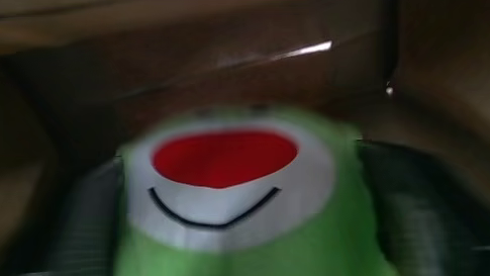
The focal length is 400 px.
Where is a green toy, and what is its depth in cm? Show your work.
Location: (249, 244)
Opposite edges: (120, 237), (373, 221)
Span in pixels = sqrt((373 - 120)**2 + (237 - 221)**2) = 254 px
Real span ~ 5.7 cm
Depth = focal length * real span / span in pixels = 400 * 5.7 / 254 = 9.0 cm
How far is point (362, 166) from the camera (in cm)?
9.7
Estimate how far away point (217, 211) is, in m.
0.093
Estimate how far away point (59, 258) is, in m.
0.068
